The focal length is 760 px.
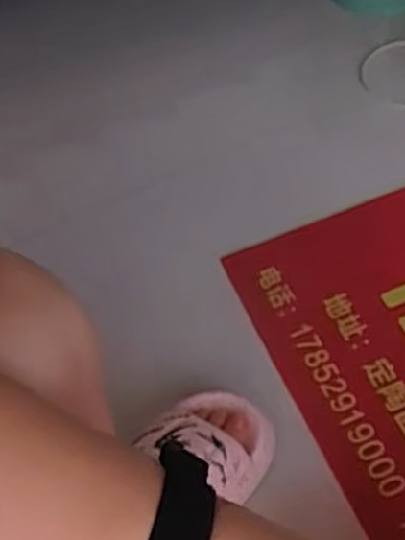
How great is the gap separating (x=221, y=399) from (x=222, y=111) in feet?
2.58

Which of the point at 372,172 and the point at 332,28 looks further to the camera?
the point at 332,28

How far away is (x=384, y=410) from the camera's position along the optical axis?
80.7 cm

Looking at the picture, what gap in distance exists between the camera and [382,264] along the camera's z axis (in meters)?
0.92

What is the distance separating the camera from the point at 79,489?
268 millimetres

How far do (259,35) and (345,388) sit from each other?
792 millimetres

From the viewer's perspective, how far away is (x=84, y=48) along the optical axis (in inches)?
50.67

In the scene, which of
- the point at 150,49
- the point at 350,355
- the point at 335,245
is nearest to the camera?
the point at 350,355

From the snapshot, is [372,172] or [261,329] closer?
[261,329]

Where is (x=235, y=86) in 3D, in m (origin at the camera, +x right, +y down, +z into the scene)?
(0.064, -0.352, 1.437)

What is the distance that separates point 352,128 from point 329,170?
0.09 metres

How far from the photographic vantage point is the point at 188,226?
132.6cm

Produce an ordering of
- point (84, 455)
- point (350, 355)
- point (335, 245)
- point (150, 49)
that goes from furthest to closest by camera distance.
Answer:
1. point (150, 49)
2. point (335, 245)
3. point (350, 355)
4. point (84, 455)

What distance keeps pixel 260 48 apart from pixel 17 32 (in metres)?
0.45

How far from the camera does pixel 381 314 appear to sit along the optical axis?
2.895ft

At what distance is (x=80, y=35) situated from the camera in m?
1.27

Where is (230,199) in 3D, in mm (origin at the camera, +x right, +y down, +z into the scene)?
(48, -120, 1268)

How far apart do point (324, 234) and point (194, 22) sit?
22.85 inches

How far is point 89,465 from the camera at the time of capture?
0.27 metres

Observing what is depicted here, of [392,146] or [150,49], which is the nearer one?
[392,146]

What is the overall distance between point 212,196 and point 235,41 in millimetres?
319

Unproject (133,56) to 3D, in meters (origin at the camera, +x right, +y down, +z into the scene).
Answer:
(-0.122, -0.381, 1.339)

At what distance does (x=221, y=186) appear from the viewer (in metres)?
1.25
